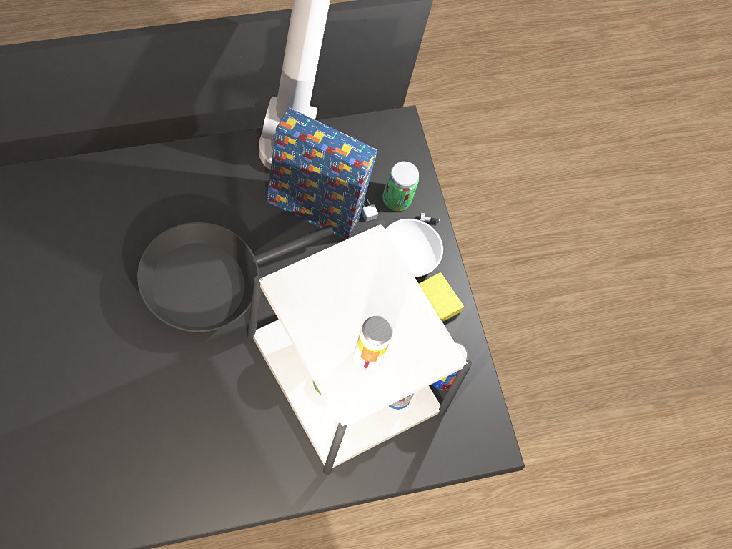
Prompt: Tell me the distance from the viewpoint to the plug near (369, 212). In feet, please. Leave out the unit.
Response: 9

Prompt: Please tell me whether the pan near (205, 274) or the can near (372, 343) is farther from the camera.
Response: pan

Prompt: How far from the camera would you say the bowl near (417, 245) is (feet)? Leave out the unit.
Response: 9

Prompt: Tell me how far into the scene pixel (582, 114) sits, measured from the camera. In feet, please. Leave out the unit.
Response: 13

Prompt: I want to know how far pixel (463, 246) is from the plug near (369, 212). In feet, please. Leave out the unit.
Response: 3

Prompt: Tell me the distance between the camera and pixel (349, 226). In feet, please. Leave out the unit.
Response: 9

Prompt: How far does the camera sit from pixel (414, 236) (feet)? Leave out the unit.
Response: 9

Prompt: Distance of pixel (309, 150) from the lens (feet)? Leave out the unit.
Response: 8

